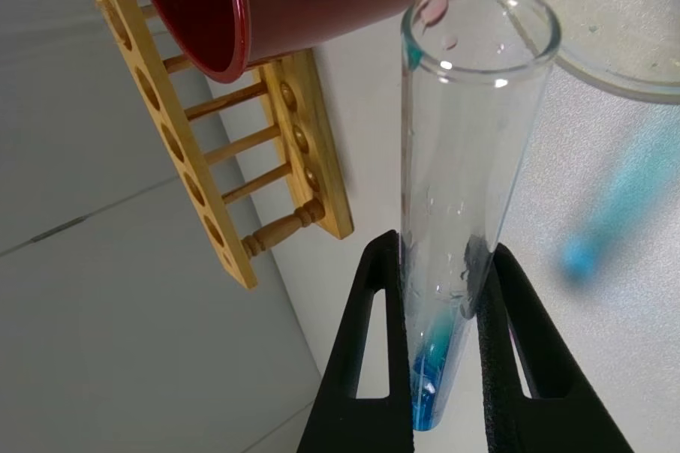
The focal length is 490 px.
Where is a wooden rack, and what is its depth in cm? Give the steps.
Pixel: (285, 87)
Opposite edges: (167, 147), (317, 75)
Apparent size = sqrt((317 - 167)^2 + (147 - 75)^2) = 166 px
Physical size: about 9.5 cm
Distance = focal length * physical size / apparent size = 490 * 9.5 / 166 = 28.0 cm
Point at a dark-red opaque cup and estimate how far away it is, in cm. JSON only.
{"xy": [259, 40], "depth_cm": 12.0}
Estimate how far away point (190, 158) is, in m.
0.256
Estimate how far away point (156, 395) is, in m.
0.584
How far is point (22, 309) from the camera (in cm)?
45.7
